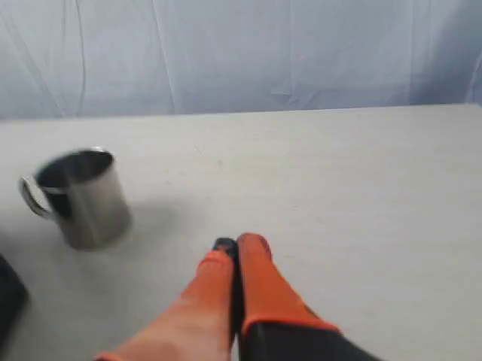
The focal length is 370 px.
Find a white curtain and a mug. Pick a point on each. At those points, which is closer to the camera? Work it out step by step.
White curtain: at (241, 53), depth ≈ 73.2 cm
Mug: at (81, 197), depth ≈ 38.4 cm
Compare the depths: 38.4 < 73.2
Closer: mug
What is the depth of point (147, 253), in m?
0.403
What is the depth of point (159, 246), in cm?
41.1
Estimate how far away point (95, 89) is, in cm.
79.3
